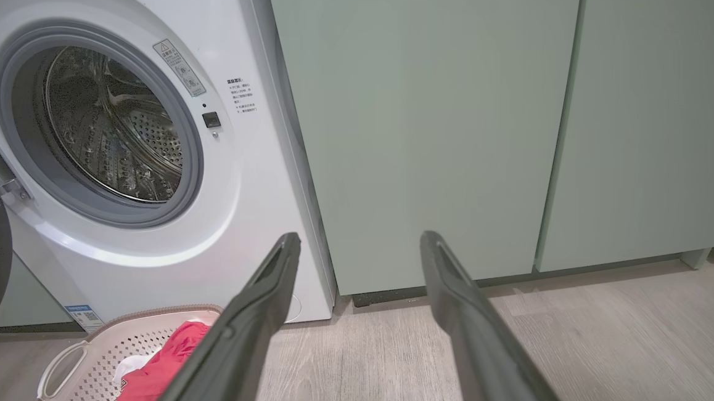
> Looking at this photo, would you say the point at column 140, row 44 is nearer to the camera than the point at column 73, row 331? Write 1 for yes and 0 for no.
1
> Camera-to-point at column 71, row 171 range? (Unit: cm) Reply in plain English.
Judging by eye, the point at column 71, row 171 is 58.1 centimetres from the camera.
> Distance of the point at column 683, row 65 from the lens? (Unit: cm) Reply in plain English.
The estimated depth of the point at column 683, row 65 from the camera is 44.6 centimetres.
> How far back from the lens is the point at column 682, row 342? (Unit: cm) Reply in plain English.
The distance from the camera to the point at column 682, row 342 comes out to 52.2 centimetres.
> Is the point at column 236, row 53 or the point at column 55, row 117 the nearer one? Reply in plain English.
Between the point at column 236, row 53 and the point at column 55, row 117, the lens is nearest to the point at column 236, row 53.
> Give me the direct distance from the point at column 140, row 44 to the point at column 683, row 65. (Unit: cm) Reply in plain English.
The actual distance between the point at column 140, row 44 and the point at column 683, row 65 is close to 81.4 centimetres.
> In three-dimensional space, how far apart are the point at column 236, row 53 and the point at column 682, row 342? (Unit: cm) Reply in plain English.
As the crow flies, the point at column 236, row 53 to the point at column 682, row 342 is 92.3 centimetres.
